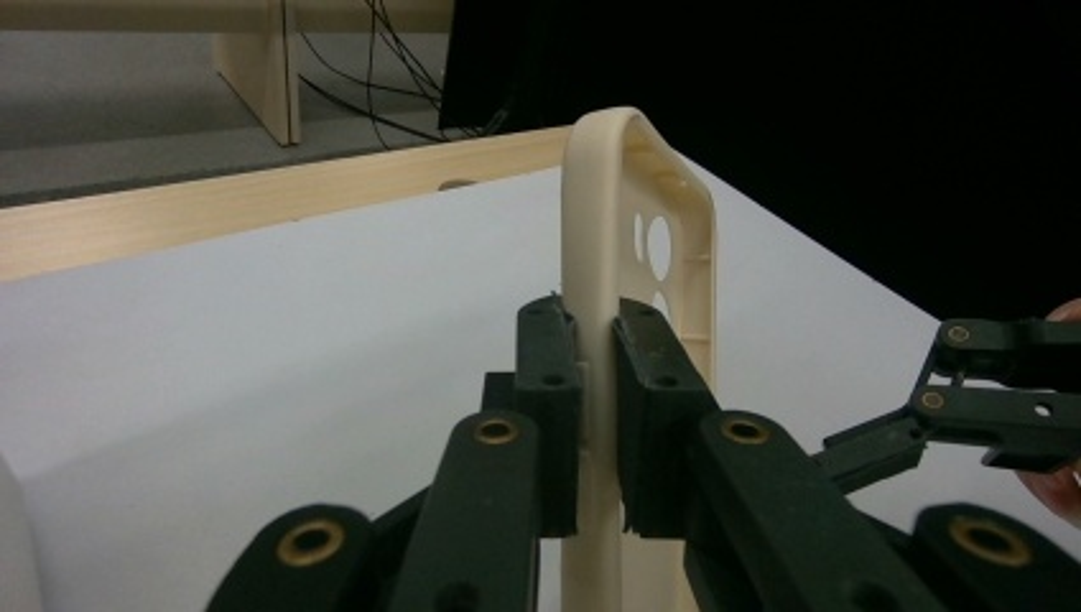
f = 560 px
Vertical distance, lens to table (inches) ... 9.0
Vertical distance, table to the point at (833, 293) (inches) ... 0.0
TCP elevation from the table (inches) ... 6.0
